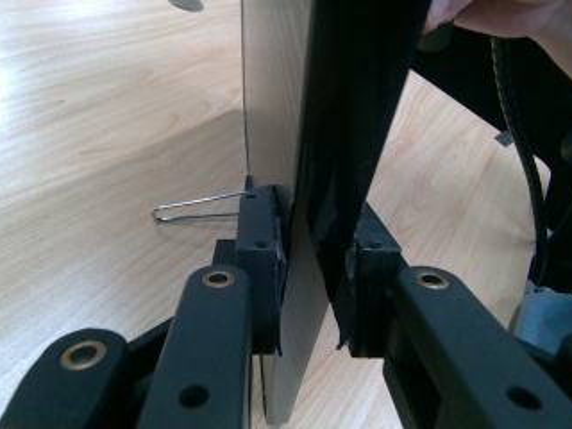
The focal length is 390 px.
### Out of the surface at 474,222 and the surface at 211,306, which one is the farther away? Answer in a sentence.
My answer is the surface at 474,222.

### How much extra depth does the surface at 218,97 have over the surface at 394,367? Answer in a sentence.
That's about 0.320 m.

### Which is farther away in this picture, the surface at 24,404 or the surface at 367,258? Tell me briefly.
The surface at 367,258.

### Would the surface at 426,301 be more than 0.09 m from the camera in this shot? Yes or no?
No.

